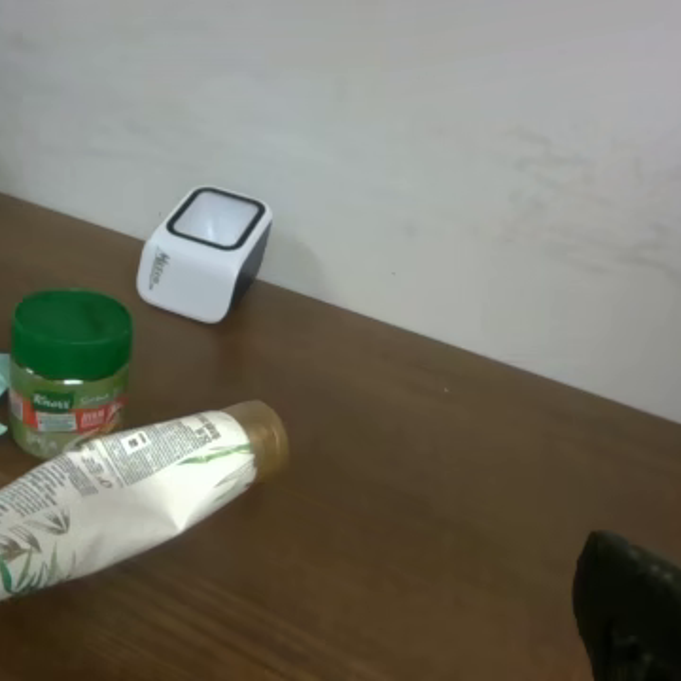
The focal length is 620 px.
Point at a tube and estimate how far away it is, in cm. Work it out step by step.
Pixel: (137, 483)
Edge pixels: (90, 441), (138, 553)
Size in pixels = √((138 − 90)² + (553 − 441)²) = 122 px
True size ≈ 6.1 cm
Depth = focal length × true size ÷ size in pixels = 620 × 6.1 ÷ 122 = 31.0 cm
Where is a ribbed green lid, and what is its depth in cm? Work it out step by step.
Pixel: (69, 322)
Edge pixels: (14, 334), (131, 334)
Size in pixels = 131 − 14 = 117 px
True size ≈ 6.1 cm
Depth = focal length × true size ÷ size in pixels = 620 × 6.1 ÷ 117 = 32.3 cm
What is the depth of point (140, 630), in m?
0.276
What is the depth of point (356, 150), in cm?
58.4
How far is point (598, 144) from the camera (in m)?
0.512
